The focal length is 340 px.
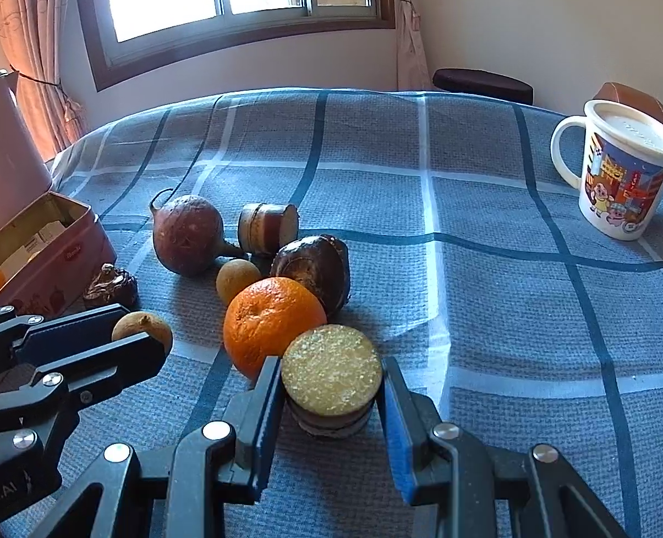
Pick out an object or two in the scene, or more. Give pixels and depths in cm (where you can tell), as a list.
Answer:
- big orange (272, 321): 13.2 cm
- white cartoon mug (619, 167)

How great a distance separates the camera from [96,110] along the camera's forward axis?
33.92 inches

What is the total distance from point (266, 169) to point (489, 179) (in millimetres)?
209

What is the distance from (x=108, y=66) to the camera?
0.819 m

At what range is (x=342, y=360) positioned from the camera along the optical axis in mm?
107

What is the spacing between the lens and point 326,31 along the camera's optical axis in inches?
57.71

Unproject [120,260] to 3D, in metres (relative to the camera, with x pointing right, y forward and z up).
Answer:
(-0.165, 0.227, 0.008)

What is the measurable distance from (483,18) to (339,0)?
964 millimetres

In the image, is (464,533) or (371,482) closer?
(464,533)

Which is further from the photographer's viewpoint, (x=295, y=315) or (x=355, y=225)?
(x=355, y=225)

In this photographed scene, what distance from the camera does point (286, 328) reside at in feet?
0.432

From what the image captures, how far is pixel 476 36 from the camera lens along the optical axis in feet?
5.680

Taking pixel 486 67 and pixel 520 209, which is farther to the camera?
pixel 486 67

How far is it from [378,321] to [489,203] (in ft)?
0.520

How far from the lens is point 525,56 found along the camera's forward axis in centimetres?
160.6

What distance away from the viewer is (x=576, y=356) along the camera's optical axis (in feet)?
0.466

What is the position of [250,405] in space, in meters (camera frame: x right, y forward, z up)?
(-0.023, 0.088, -0.038)

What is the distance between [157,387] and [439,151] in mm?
294
